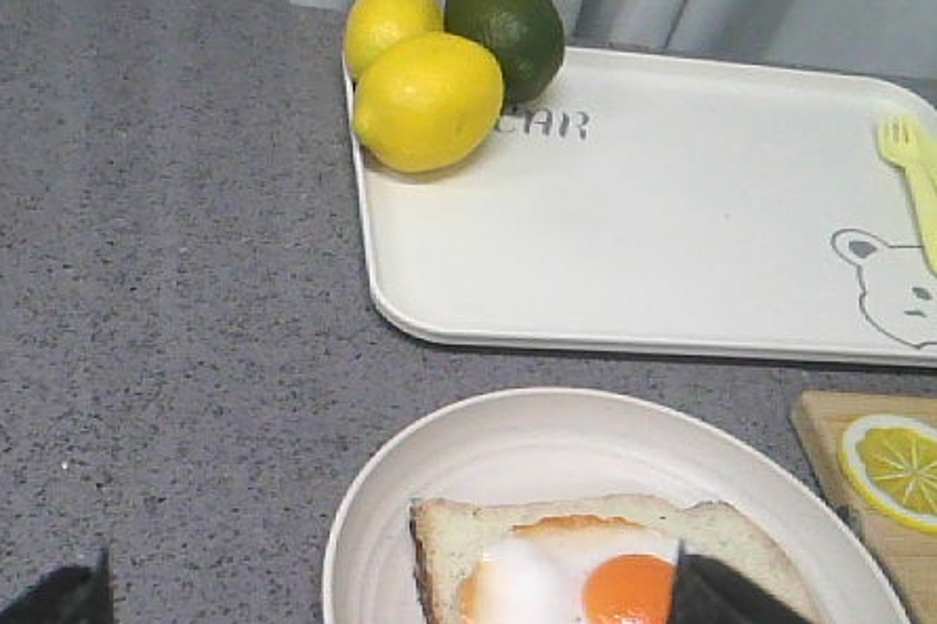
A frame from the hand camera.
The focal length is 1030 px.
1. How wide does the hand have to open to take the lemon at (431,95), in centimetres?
7 centimetres
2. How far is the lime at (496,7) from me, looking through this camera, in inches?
22 inches
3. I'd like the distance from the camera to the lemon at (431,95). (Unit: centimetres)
50 centimetres
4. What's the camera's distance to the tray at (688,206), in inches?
22 inches
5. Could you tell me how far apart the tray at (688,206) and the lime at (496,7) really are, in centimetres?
15 centimetres
